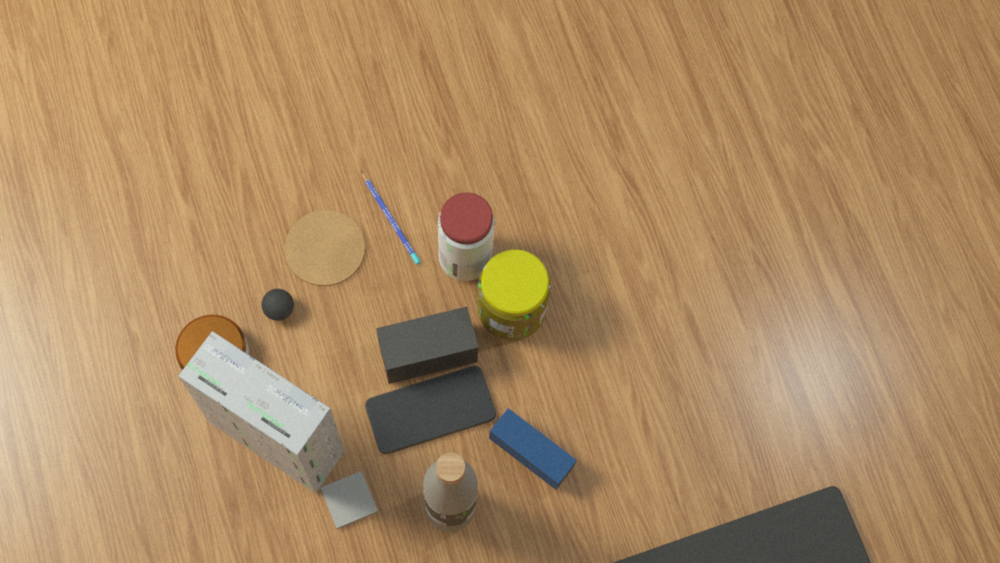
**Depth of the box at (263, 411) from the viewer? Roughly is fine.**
Around 1.5 meters.

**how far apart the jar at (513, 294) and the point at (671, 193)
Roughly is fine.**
About 0.3 meters.

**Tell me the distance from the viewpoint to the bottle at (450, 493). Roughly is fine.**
Around 1.5 meters.

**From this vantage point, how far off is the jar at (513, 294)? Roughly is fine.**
It's 1.7 meters away.

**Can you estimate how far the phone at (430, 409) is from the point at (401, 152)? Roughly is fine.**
roughly 0.3 meters

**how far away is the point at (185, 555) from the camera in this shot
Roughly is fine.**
1.7 meters from the camera.

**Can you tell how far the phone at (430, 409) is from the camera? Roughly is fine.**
It's roughly 1.7 meters from the lens.

